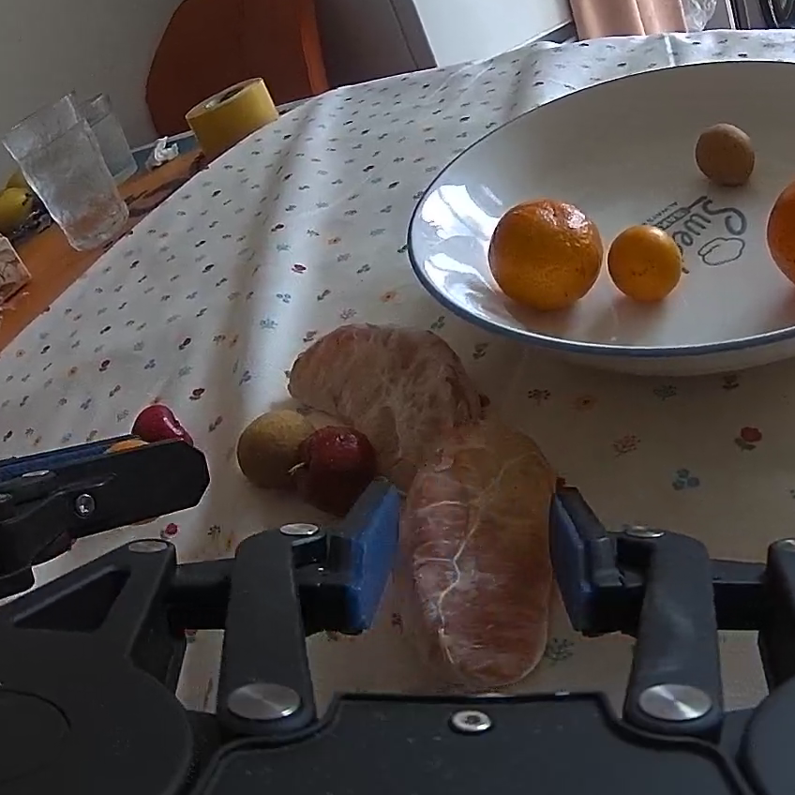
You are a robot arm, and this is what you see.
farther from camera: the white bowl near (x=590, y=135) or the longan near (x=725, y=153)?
The white bowl
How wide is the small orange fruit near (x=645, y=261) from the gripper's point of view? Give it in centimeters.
2.6 centimeters
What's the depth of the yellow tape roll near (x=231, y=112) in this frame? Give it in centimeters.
57.4 centimeters
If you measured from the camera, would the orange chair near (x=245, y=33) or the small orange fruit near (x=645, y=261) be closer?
The small orange fruit
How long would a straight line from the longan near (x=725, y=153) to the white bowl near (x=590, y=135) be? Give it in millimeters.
69 millimeters
